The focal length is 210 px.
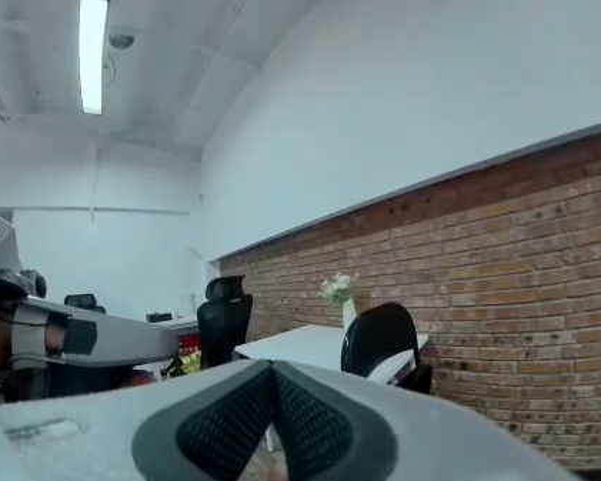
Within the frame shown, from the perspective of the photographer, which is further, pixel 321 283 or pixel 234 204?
pixel 234 204

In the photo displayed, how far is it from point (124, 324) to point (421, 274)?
3.617ft

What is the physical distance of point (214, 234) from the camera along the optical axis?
95.23 inches

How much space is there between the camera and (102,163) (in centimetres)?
199.6

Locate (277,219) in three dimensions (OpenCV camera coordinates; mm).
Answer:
(-163, -155, 1546)

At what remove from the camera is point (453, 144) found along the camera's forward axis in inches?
29.15

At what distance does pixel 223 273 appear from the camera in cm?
260.5

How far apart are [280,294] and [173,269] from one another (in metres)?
1.57

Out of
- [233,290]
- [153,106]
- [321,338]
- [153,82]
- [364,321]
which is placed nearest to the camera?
[364,321]

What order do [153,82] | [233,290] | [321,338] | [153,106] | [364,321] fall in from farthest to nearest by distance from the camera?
[153,106] > [153,82] > [233,290] > [321,338] > [364,321]

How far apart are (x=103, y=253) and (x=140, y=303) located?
0.74m

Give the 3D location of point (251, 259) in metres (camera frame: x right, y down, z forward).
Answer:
(-0.476, 0.183, 2.080)

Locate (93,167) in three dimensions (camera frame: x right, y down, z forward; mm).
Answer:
(-2530, -957, 1919)

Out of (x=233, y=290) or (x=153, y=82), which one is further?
(x=153, y=82)

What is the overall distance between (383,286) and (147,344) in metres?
1.14

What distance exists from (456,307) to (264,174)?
150.7 centimetres

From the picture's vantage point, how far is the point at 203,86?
6.064 feet

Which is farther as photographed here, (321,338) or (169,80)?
(169,80)

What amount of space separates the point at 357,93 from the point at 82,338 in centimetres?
135.4

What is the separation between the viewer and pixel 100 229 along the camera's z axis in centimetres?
190.4

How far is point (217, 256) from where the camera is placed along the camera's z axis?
2353 mm

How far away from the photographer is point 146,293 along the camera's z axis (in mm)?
2118

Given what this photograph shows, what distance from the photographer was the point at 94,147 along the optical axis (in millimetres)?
1944
